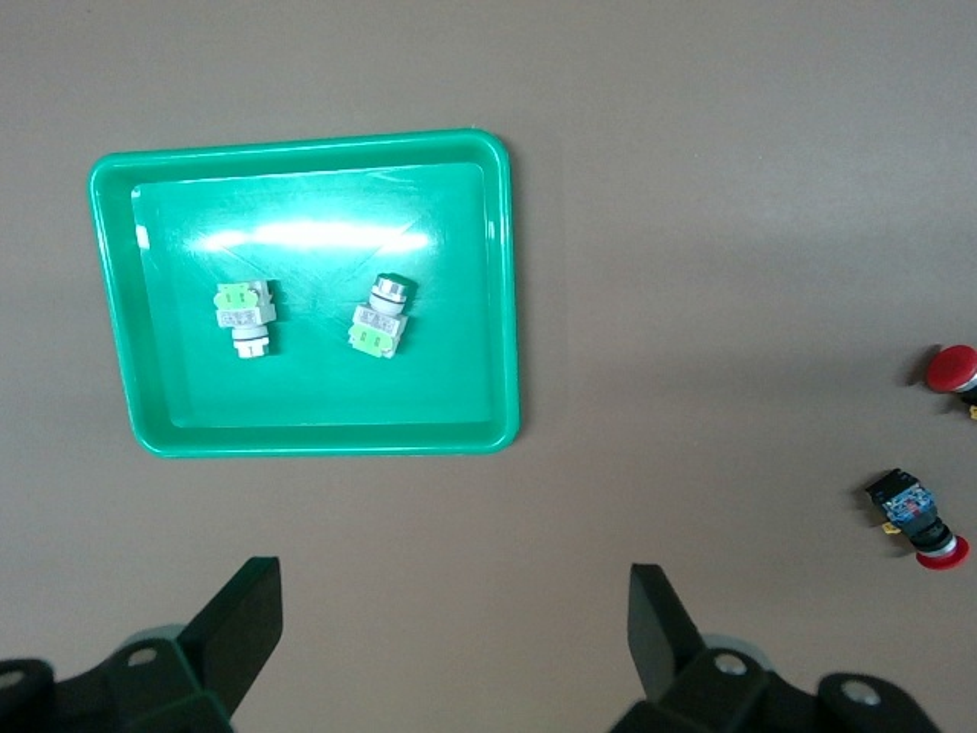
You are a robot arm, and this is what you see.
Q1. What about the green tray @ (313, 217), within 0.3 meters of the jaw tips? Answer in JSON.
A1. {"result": false}

